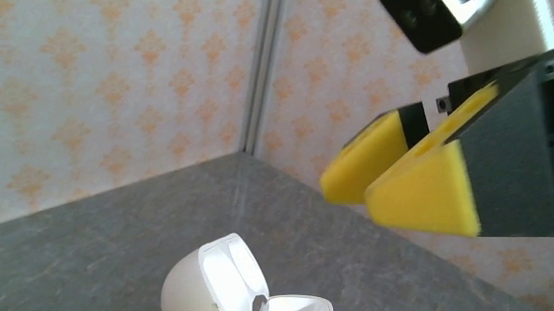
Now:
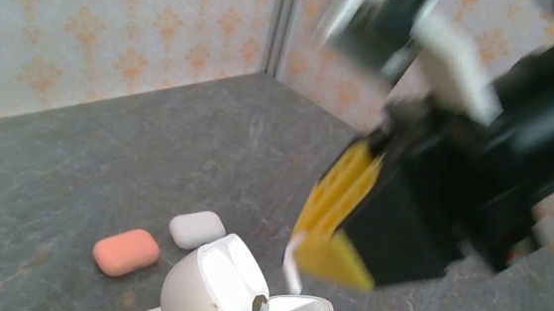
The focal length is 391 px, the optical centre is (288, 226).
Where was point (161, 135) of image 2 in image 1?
[146, 226]
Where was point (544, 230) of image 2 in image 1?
[524, 283]
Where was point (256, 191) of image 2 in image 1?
hidden
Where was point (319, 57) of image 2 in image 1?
[293, 135]
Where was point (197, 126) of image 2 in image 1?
[181, 213]
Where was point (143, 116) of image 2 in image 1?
[128, 209]
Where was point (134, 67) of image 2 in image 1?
[118, 162]
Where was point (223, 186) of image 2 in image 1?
hidden
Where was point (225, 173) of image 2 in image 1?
hidden
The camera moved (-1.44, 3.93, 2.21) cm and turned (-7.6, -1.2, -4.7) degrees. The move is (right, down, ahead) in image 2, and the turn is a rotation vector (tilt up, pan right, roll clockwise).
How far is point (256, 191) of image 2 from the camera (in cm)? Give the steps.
In image 1: hidden, so can't triangulate
Estimated depth: about 54.4 cm
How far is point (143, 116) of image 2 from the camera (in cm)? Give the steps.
In image 1: (128, 209)
Lens distortion: small
Without the rotation = (128, 209) rotated by (7.6, 1.2, 4.7) degrees = (139, 144)
Shift in y = 144 - 116 = 28 px
Pixels from centre = 144 - 226 = -82 px
Depth = (focal length * move down - pixels from centre * move ahead) / shift = (391 * 3.93 - (-82) * 2.21) / 28 = (1536.63 - (-181.22)) / 28 = 1717.85 / 28 = 61.4 cm
